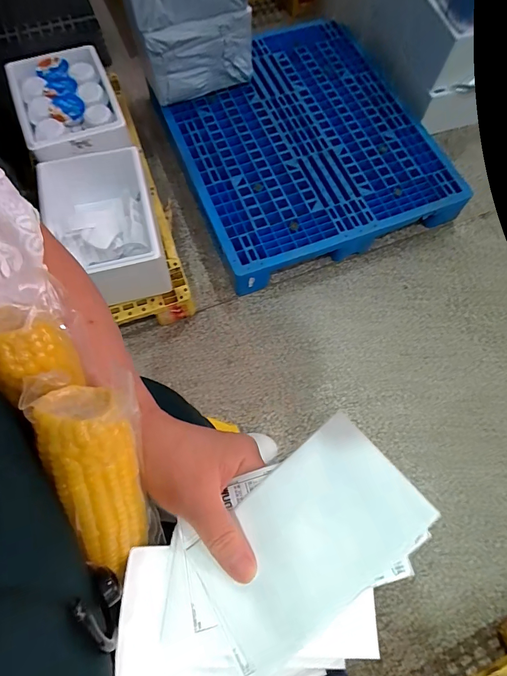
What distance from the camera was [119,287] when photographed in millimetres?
1673

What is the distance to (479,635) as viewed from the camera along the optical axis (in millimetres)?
1087

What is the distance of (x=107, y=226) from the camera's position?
1160 millimetres

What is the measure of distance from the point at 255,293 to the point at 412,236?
2.368 ft

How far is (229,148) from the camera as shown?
1.472 metres

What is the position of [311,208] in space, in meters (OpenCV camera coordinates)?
(0.217, -0.486, 1.383)

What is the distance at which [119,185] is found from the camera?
49.70 inches

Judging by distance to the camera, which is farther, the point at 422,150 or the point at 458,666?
the point at 422,150

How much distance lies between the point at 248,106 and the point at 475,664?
2.037 metres

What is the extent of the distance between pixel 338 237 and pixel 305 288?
8.93 inches

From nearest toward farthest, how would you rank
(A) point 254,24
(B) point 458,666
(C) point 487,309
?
(B) point 458,666
(C) point 487,309
(A) point 254,24

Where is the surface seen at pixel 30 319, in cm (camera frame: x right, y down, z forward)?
(-11.2, -1.0, 18.6)

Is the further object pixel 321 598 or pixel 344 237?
pixel 344 237

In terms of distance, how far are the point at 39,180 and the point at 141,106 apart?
2.345ft

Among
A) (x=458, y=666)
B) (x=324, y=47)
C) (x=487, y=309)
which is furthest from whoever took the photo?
(x=324, y=47)

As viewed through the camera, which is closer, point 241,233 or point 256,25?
point 241,233

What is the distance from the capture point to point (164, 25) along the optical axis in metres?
1.238

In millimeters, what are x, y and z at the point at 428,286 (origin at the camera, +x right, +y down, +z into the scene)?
(701, -207, 1474)

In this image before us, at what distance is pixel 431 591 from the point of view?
1.115 m

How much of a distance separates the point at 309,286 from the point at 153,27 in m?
1.007

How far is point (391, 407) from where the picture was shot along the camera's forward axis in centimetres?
129.7

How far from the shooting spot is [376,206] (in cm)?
140.2

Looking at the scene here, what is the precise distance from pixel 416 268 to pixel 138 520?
152.4 centimetres
